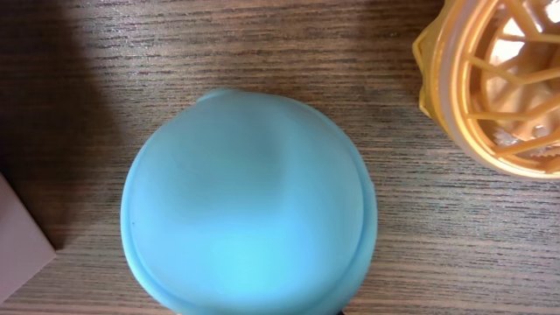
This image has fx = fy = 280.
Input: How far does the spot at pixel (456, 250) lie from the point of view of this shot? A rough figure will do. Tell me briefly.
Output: Around 4 inches.
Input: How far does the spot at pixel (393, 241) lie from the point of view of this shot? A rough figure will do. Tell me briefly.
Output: Around 4 inches.
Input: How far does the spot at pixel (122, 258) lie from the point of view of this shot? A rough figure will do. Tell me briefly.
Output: Around 5 inches.
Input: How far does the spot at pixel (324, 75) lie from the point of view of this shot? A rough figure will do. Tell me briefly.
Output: Around 3 inches.
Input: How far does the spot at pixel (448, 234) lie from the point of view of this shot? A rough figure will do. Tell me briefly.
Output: Around 4 inches.
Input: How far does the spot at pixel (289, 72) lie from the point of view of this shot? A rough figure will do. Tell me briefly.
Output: Around 3 inches.
